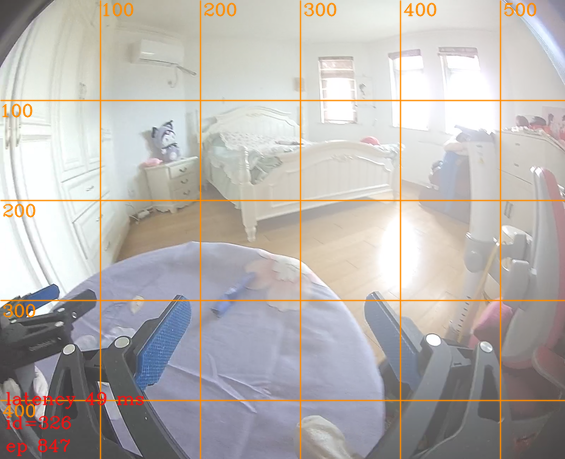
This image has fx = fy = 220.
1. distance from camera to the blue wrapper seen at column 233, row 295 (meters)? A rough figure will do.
0.3
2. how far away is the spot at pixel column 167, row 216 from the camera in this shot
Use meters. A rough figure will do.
2.3
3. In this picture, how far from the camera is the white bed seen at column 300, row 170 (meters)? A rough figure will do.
1.6
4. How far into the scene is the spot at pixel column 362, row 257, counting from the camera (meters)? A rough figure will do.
1.3
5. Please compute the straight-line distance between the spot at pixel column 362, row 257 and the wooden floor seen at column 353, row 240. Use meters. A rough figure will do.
0.2
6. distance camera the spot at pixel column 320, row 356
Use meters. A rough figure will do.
0.2
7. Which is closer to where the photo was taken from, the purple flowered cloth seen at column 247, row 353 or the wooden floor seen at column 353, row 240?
purple flowered cloth
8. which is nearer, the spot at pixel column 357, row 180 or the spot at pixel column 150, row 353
spot at pixel column 150, row 353
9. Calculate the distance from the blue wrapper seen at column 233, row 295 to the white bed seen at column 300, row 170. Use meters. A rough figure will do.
1.5
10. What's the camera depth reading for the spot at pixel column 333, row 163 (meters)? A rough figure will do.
1.7
